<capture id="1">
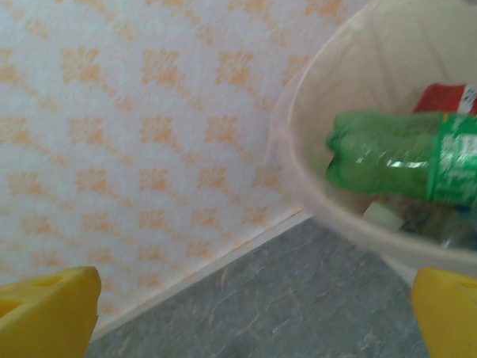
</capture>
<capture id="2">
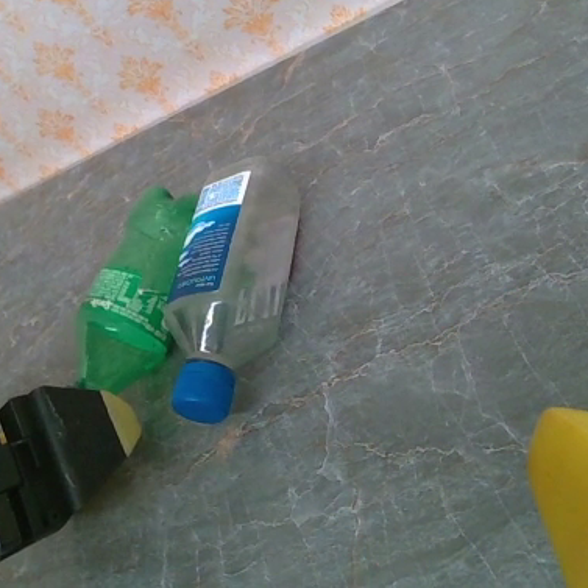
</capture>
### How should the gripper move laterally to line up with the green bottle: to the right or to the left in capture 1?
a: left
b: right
b

